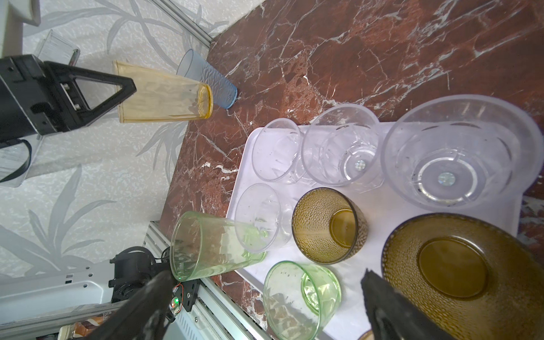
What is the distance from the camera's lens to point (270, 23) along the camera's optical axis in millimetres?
507

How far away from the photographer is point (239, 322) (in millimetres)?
347

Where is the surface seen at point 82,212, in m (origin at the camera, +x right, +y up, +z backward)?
(-0.580, -0.121, -0.610)

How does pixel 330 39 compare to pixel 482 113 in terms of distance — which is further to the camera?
pixel 330 39

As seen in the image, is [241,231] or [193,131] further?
[193,131]

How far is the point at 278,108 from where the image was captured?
0.409 metres

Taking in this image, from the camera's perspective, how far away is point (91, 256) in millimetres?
637

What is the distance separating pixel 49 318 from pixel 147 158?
0.521 metres

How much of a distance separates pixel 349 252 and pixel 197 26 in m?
0.916

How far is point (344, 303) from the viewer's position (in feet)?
0.780

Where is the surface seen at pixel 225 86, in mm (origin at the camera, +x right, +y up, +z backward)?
(-104, 209, -504)

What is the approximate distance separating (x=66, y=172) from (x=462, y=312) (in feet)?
2.857

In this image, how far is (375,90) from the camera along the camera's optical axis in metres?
0.279

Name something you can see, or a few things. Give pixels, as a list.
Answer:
- frosted blue glass [207, 80]
- amber-yellow glass [165, 98]

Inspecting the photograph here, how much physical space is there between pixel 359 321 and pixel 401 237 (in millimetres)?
130

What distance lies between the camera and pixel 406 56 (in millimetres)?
262

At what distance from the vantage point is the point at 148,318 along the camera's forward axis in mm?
76

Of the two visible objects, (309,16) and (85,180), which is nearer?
(309,16)
